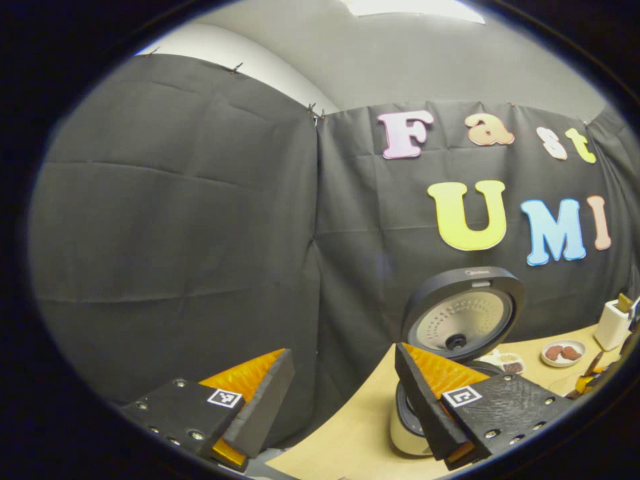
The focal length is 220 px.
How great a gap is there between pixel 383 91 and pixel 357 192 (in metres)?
2.170

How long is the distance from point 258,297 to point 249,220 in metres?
0.311

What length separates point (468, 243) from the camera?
0.683m

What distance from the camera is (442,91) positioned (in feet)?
5.209

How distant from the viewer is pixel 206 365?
47.7 centimetres

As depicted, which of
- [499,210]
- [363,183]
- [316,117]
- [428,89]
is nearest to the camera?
[499,210]

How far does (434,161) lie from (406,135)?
9.07 inches

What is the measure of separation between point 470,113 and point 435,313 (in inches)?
44.41

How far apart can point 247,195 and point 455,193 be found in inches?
32.24

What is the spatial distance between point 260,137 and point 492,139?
1.074 meters

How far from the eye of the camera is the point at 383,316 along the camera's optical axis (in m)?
0.849

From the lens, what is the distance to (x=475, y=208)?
2.248 ft

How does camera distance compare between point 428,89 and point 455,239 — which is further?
point 428,89

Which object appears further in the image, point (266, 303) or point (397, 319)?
point (397, 319)

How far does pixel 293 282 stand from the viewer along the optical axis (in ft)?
2.843

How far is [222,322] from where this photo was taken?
57.4 cm

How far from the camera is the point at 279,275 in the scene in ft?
2.660

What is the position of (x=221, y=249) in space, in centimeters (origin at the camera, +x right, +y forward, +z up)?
(-31.3, 62.4, -3.4)

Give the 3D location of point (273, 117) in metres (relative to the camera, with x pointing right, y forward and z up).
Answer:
(-0.247, 0.864, 0.677)

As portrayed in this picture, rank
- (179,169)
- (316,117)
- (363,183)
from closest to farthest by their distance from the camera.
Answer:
(179,169) < (363,183) < (316,117)

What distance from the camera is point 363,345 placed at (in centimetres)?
87.5

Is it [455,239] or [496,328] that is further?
[455,239]

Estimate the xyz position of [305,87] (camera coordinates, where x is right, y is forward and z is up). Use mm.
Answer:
(-236, 1833, 1974)
